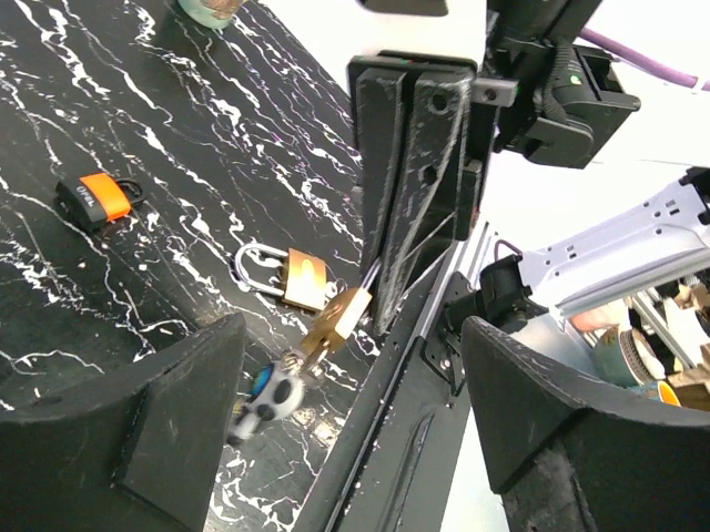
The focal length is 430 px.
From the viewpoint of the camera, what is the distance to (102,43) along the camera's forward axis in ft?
1.564

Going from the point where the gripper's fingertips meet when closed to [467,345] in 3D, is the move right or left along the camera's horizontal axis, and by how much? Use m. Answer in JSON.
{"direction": "right", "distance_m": 0.038}

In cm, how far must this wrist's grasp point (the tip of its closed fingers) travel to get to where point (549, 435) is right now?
7.9

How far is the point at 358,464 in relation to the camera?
17.93 inches

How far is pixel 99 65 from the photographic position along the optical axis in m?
0.461

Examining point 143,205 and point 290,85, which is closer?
point 143,205

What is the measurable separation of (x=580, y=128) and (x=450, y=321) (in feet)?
1.286

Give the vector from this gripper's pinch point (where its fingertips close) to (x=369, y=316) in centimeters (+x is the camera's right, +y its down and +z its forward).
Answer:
(0.9, 0.4, 7.2)

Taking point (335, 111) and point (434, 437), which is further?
point (335, 111)

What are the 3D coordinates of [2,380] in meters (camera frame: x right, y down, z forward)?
(-0.248, 0.078, 0.300)

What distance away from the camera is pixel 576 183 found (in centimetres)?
78.0

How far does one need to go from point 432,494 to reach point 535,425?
461 mm

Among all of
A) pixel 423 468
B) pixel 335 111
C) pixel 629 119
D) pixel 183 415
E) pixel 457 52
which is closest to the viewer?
pixel 183 415

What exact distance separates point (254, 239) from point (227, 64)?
276mm

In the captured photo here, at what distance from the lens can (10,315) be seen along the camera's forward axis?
0.319m

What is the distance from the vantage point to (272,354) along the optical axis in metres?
0.443

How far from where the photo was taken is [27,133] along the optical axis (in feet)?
1.258

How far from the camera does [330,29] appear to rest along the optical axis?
2.481ft

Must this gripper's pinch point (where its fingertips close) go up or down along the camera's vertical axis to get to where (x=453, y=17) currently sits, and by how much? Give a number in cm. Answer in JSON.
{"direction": "up", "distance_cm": 13.1}

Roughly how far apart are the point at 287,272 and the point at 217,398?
1.206 ft

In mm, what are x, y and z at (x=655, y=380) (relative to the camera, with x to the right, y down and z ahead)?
(551, 204, 789)

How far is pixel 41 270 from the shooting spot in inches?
13.54

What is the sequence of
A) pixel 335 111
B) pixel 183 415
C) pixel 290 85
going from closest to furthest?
pixel 183 415 < pixel 290 85 < pixel 335 111

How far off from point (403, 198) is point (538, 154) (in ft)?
0.446

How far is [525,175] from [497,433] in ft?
2.560

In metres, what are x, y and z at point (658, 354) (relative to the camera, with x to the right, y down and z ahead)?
(0.961, 0.268, 1.363)

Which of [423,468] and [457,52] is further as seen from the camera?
[423,468]
